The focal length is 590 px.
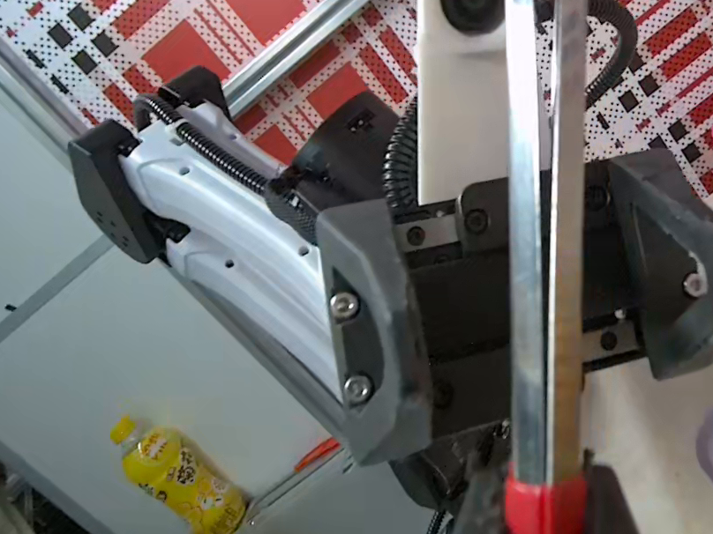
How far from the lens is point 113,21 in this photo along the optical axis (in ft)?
2.469

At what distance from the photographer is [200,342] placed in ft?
2.962

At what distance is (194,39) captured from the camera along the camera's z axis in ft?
2.430

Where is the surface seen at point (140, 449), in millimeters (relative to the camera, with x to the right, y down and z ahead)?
(-262, 218, 954)

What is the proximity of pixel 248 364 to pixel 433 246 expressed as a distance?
2.412 feet

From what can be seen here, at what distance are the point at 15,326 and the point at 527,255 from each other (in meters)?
0.969

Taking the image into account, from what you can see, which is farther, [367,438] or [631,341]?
[631,341]

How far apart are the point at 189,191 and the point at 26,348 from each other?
65.0 cm

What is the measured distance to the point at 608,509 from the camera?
72mm

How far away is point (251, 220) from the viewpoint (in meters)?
0.376

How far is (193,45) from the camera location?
744 mm

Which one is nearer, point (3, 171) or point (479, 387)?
point (479, 387)

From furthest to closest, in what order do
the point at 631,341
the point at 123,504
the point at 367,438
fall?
the point at 123,504 > the point at 631,341 > the point at 367,438

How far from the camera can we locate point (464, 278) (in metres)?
0.188

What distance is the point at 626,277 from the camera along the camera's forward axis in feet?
0.594

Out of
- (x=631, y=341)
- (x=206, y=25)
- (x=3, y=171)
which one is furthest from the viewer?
(x=3, y=171)

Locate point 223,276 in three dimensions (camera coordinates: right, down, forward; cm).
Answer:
(-8.3, 0.3, 45.9)

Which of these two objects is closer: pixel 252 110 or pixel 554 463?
pixel 554 463

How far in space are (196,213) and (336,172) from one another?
156mm

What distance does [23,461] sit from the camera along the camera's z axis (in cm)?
103.3

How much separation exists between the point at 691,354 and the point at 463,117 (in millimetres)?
96

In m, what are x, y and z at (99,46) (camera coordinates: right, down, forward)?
(-0.276, -0.240, 0.768)

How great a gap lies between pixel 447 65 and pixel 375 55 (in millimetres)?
547
